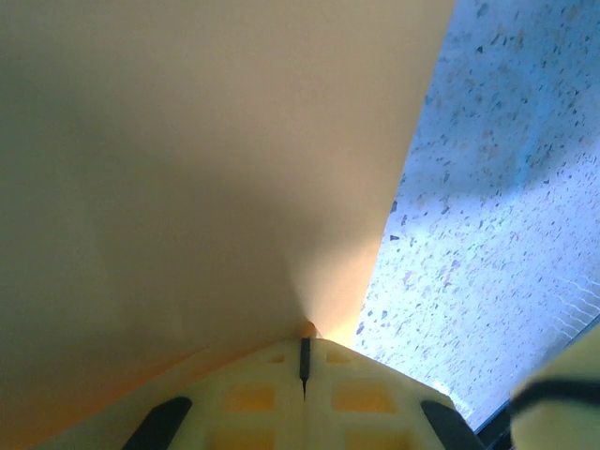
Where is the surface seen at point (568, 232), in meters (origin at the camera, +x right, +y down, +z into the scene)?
(0.141, 0.004, 0.189)

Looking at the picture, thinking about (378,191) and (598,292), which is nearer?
(378,191)

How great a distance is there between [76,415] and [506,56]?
12.0 cm

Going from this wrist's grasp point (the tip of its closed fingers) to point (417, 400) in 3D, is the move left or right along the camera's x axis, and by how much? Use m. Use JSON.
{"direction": "right", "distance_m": 0.019}

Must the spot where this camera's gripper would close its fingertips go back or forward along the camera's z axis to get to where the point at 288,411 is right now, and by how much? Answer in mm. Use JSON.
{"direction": "back", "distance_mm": 34}

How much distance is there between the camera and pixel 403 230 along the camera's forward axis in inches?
3.84

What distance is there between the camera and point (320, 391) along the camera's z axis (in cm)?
6.5

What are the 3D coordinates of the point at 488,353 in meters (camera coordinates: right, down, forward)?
(0.107, 0.073, 0.205)

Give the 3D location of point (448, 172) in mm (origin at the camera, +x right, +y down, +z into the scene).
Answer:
(40, -14, 98)

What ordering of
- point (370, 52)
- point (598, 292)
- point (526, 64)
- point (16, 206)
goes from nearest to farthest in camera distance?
point (16, 206) → point (370, 52) → point (526, 64) → point (598, 292)

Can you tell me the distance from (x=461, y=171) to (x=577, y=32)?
0.054m

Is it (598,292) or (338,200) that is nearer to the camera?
(338,200)

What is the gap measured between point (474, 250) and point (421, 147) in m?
0.062

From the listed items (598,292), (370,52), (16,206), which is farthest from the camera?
(598,292)

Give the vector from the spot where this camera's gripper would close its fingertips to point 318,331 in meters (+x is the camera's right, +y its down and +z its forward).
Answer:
(0.003, -0.006, 0.002)

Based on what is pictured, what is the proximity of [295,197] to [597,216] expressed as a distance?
223 mm

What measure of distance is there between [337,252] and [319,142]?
1.13 inches

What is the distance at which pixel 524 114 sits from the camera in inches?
4.24

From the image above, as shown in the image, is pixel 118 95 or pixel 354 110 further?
pixel 354 110

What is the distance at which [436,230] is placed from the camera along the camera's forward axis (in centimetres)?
10.8

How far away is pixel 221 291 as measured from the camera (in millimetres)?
70

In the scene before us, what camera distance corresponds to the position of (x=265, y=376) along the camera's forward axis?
7.1cm

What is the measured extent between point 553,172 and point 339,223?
110mm

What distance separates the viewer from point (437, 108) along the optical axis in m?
0.083

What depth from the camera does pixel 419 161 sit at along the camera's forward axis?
8.8 cm

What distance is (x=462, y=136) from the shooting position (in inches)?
3.71

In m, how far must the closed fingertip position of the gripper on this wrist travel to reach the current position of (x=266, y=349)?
0.015
